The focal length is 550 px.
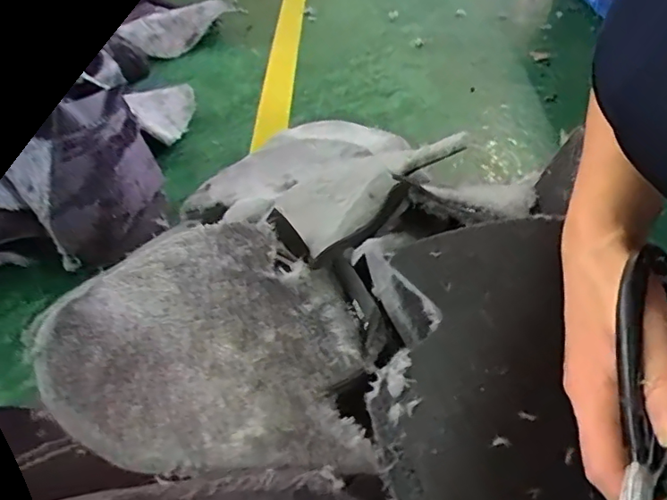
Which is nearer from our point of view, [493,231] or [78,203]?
[493,231]

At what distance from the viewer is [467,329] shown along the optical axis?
0.33 meters

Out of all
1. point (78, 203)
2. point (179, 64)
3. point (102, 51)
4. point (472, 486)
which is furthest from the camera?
point (179, 64)

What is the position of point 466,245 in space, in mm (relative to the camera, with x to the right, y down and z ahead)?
(85, -3, 353)

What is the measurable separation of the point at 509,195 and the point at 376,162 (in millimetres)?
193

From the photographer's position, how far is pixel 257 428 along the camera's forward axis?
307mm

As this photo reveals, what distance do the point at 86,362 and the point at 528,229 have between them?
277 mm

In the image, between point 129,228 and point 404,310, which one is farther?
point 129,228

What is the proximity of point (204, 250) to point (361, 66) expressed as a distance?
1.989 ft

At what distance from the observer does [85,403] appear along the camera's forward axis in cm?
29.8

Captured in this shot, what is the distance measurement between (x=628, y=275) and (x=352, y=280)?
7.80 inches

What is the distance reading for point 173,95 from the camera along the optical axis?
2.727 feet

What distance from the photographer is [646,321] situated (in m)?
0.24

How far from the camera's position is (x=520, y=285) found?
0.33 meters

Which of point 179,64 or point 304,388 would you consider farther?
point 179,64

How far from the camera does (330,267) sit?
1.359 ft

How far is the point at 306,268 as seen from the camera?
0.42m

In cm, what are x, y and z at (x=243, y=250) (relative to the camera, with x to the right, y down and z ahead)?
(-6.9, 0.0, 42.6)

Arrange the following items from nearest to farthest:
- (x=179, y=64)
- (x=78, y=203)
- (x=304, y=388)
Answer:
1. (x=304, y=388)
2. (x=78, y=203)
3. (x=179, y=64)

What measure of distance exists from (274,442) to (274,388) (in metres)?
0.04

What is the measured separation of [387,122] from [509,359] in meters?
0.52

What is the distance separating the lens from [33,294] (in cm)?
57.3

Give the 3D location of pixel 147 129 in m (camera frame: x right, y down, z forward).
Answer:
(-0.242, -0.157, 0.722)
